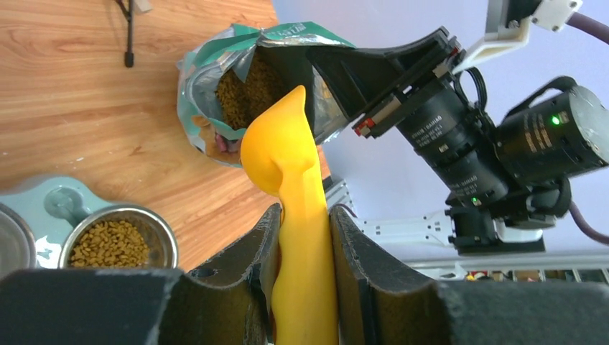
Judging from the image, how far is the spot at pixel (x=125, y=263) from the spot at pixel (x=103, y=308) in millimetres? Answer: Roughly 436 millimetres.
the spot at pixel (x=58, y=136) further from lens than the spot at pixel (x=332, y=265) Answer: yes
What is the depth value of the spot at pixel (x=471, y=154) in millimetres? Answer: Around 252 millimetres.
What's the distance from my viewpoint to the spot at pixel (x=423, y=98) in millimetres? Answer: Depth: 236 millimetres.
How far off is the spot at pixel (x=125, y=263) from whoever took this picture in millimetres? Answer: The spot at pixel (x=125, y=263) sits about 396 millimetres away.
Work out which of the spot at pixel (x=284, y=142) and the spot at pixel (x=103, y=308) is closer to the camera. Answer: The spot at pixel (x=103, y=308) is in front.
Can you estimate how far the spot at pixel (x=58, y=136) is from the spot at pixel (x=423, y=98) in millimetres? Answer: Somewhere around 427 millimetres.
